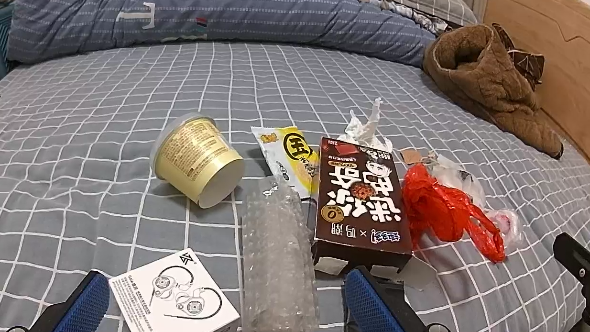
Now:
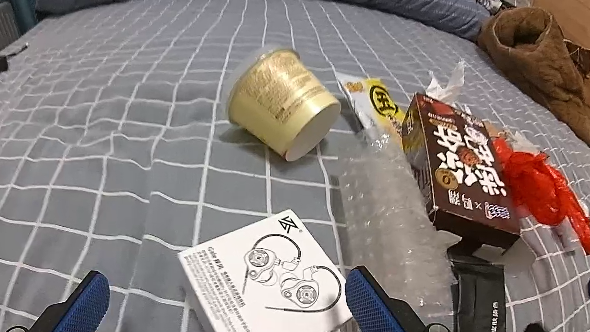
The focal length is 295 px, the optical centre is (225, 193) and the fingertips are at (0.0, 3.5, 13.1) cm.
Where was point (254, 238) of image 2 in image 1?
[160, 269]
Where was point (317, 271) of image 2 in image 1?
[204, 291]
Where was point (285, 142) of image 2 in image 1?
[197, 194]
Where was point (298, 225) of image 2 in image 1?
[193, 259]
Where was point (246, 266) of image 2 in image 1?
[153, 287]
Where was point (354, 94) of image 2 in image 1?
[267, 144]
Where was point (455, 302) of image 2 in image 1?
[345, 316]
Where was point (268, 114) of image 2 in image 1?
[182, 173]
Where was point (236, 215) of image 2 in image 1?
[160, 252]
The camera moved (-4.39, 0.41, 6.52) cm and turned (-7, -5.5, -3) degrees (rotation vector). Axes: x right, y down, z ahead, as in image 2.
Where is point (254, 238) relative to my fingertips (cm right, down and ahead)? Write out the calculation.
Same point in image 1: (160, 269)
Lens distortion: too large to triangulate
Depth by eye: about 14.9 cm
Right of the camera = (x - centre x) * depth / focal length = (254 - 225) * 14.9 / 295 = 1.5 cm
Down from the camera = (y - centre y) * depth / focal length = (238 - 193) * 14.9 / 295 = 2.3 cm
From the fingertips = (right, down, depth) - fingertips = (1.5, 2.3, 14.9) - (0.0, 3.5, 13.1) = (1.5, -1.2, 1.8) cm
Between the fingers? no
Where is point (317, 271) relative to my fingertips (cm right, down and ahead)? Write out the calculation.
Same point in image 1: (204, 291)
Lens distortion: too large to triangulate
Depth by eye: about 13.7 cm
Right of the camera: about 4.5 cm
Down from the camera: about 3.8 cm
From the fingertips = (right, down, depth) - fingertips = (4.5, 3.8, 13.7) - (0.0, 3.5, 13.1) = (4.5, 0.3, 0.6) cm
Between the fingers? maybe
